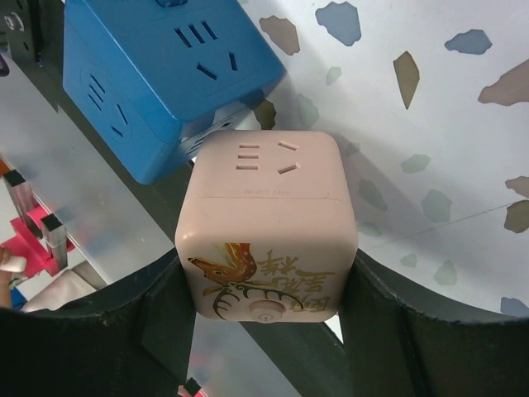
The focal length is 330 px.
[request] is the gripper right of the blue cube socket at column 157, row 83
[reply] yes
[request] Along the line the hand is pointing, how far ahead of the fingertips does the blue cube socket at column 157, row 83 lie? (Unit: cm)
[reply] 1.3
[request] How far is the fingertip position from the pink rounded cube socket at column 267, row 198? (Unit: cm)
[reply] 5.2
